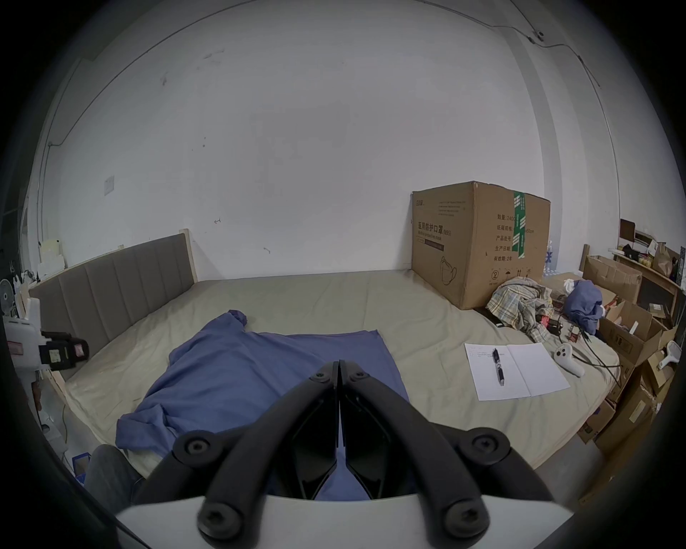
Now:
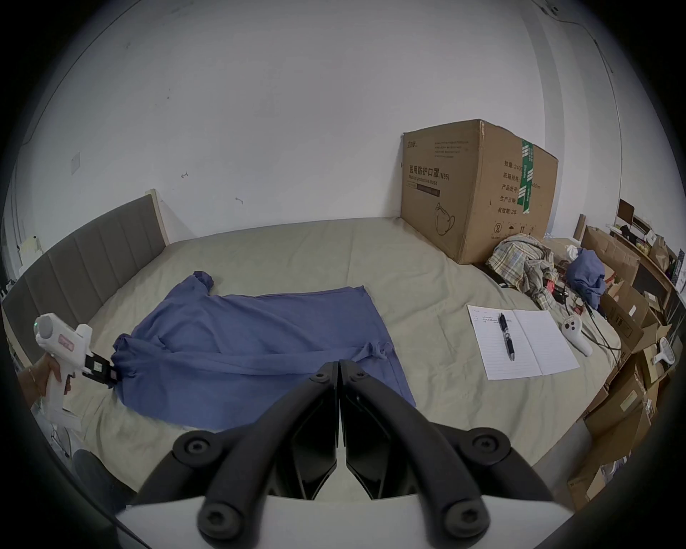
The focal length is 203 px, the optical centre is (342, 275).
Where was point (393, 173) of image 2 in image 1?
[404, 229]
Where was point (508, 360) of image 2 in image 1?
[498, 385]
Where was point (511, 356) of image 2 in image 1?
[501, 382]
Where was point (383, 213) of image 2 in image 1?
[396, 266]
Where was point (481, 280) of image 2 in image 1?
[479, 322]
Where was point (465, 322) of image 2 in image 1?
[462, 357]
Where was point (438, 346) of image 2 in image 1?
[437, 376]
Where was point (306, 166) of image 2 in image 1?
[327, 223]
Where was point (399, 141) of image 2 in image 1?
[409, 199]
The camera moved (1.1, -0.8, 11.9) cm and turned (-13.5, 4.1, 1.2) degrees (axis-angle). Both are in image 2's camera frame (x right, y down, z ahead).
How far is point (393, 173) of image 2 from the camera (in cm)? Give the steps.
In image 1: (404, 229)
Lens distortion: too large to triangulate
Depth by eye ~ 101.1 cm
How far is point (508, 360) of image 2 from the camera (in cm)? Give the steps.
In image 1: (498, 385)
Lens distortion: too large to triangulate
Depth by eye ~ 29.5 cm
